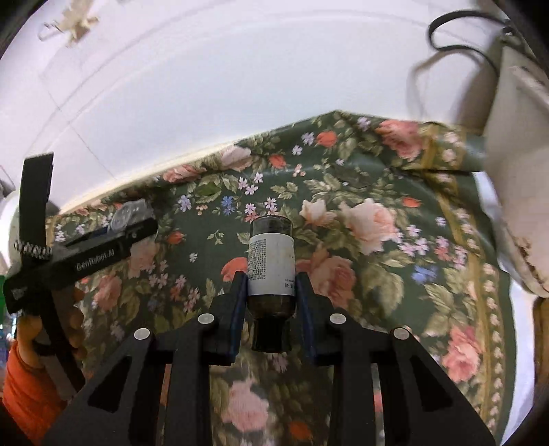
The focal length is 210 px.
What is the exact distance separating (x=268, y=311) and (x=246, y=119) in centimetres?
22.9

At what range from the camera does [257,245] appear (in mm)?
116

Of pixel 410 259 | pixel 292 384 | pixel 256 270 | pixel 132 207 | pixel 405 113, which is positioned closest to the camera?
pixel 256 270

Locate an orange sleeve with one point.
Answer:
(27, 371)

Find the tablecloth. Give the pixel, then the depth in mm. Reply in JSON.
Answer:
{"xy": [377, 213], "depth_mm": 197}

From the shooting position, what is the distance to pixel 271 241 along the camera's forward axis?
0.375ft

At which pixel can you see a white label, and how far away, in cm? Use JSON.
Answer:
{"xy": [271, 264], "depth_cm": 10.8}

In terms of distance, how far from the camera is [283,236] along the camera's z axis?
0.385 feet

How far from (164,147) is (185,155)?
41mm

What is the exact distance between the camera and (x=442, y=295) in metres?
0.139

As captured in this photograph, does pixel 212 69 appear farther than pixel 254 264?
Yes

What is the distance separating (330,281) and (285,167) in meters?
0.149

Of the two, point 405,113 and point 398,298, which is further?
point 405,113

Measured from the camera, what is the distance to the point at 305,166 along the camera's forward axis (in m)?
0.251

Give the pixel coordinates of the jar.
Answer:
(129, 211)

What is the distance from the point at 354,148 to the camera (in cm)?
23.0

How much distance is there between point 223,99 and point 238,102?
1.9 cm

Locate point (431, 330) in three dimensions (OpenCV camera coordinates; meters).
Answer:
(0.142, 0.091, 0.126)

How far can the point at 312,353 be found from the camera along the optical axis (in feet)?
0.207

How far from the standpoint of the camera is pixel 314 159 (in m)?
0.253

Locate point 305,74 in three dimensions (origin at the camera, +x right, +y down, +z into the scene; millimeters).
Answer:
(42, -170, 190)
